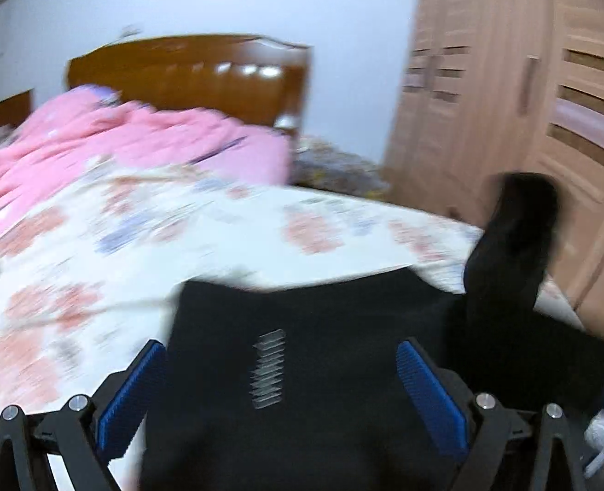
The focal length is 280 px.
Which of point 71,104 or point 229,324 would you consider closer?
point 229,324

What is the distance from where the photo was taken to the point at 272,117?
1.528m

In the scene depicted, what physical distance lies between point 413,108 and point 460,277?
1.330 m

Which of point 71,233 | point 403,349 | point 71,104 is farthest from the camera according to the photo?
point 71,104

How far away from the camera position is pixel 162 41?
4.261ft

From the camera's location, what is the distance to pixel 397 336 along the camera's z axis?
0.805 ft

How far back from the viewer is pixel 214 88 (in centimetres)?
142.9

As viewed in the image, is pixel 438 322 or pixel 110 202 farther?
pixel 110 202

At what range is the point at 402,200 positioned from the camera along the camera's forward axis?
1.474m

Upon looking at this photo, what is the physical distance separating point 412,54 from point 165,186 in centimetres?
165.4

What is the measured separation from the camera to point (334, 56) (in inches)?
57.57

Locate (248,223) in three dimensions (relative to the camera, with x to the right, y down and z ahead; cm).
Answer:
(-8.1, -3.4, 43.2)

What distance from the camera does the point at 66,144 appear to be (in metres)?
0.769

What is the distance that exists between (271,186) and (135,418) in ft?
1.691

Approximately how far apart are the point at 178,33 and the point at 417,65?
4.813ft

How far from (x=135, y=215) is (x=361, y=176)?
1.274m

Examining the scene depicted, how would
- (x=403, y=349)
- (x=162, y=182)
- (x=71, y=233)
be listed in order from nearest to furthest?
(x=403, y=349)
(x=71, y=233)
(x=162, y=182)

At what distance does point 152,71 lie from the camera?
135.2 centimetres

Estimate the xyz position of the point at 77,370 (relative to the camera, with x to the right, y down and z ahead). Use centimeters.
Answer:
(-20.3, 11.0, 17.9)

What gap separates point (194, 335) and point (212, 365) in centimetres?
3.0

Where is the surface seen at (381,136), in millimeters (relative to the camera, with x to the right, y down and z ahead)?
(529, -723, 1740)

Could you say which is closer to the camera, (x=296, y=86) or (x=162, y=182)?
(x=162, y=182)

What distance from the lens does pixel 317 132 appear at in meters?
1.743
